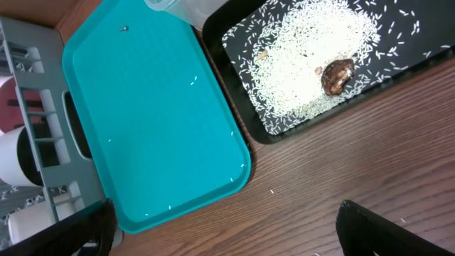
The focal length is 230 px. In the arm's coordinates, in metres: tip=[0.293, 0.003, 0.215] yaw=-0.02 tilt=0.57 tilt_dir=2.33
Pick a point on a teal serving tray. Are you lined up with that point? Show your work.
Teal serving tray: at (171, 153)
Where the gripper would land: (297, 149)
Offset right in the image ≈ -0.201 m
Offset up in the image ≈ -0.020 m
Image right, in the arm's axes = (cos(yaw), sin(yaw)) = (cos(-0.02), sin(-0.02)) = (1.000, -0.020)
Image up, in the arm's axes = (-sin(yaw), cos(yaw)) = (0.020, 1.000)
Move = offset right · image right + offset up · image up = -0.201 · (1.000, -0.020) + (-0.020) · (0.020, 1.000) = (-0.201, -0.016) m
Goal = tip + move = (0.293, 0.003) + (-0.201, -0.016) = (0.092, -0.013) m
Length of the move = √((-0.201)² + (-0.016)²) = 0.202 m
Lined up (within 0.02 m)? 0.202 ≥ 0.02, so no
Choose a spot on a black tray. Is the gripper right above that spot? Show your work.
Black tray: at (236, 11)
Where the gripper would land: (297, 149)
Offset right in the image ≈ -0.080 m
Offset up in the image ≈ 0.182 m
Image right, in the arm's axes = (cos(yaw), sin(yaw)) = (cos(-0.02), sin(-0.02)) = (1.000, -0.020)
Image up, in the arm's axes = (-sin(yaw), cos(yaw)) = (0.020, 1.000)
Move = offset right · image right + offset up · image up = -0.080 · (1.000, -0.020) + 0.182 · (0.020, 1.000) = (-0.076, 0.184) m
Goal = tip + move = (0.293, 0.003) + (-0.076, 0.184) = (0.217, 0.187) m
Length of the move = √((-0.076)² + 0.184²) = 0.199 m
Lined up (within 0.02 m)? 0.199 ≥ 0.02, so no
